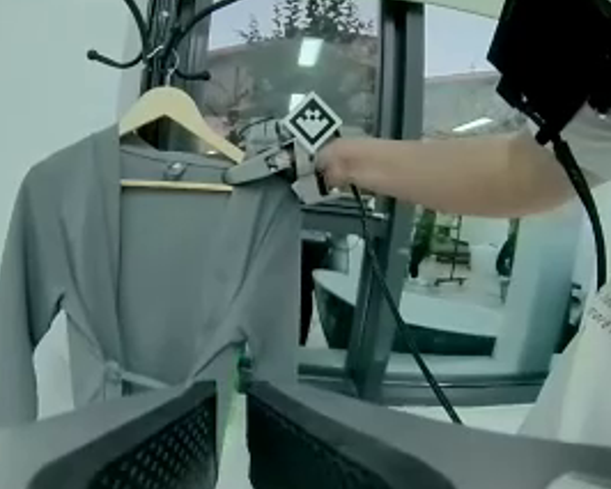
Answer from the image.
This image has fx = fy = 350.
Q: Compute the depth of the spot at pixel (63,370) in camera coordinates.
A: Roughly 804 mm.
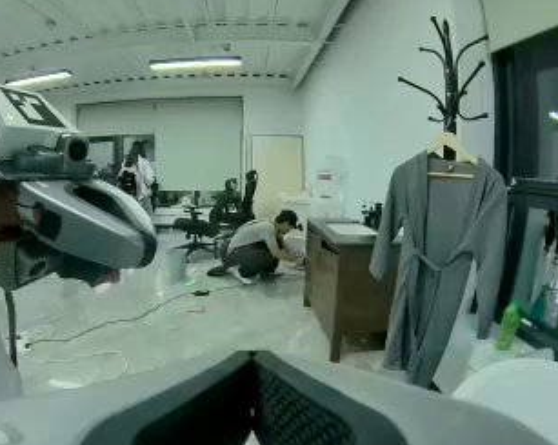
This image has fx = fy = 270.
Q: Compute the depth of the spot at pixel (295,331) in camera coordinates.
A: Roughly 1885 mm.
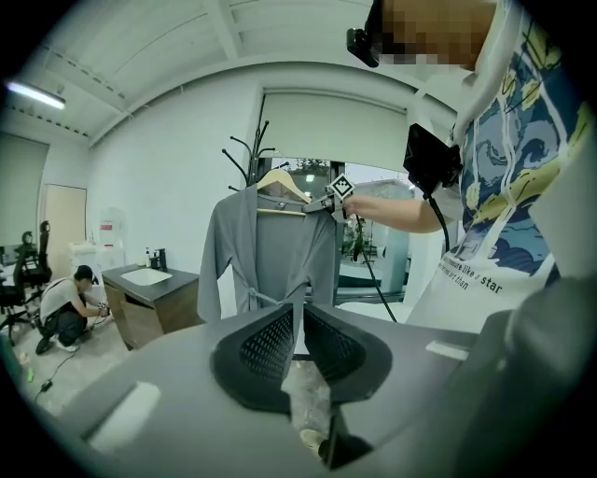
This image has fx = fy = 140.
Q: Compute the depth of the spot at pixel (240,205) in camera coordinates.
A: Roughly 481 mm.
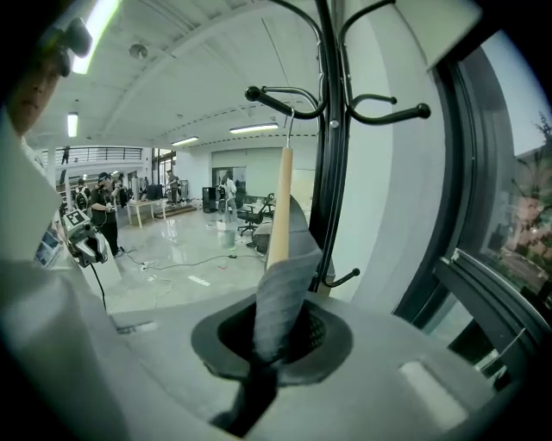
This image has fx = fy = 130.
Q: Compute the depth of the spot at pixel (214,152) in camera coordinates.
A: Roughly 4283 mm.
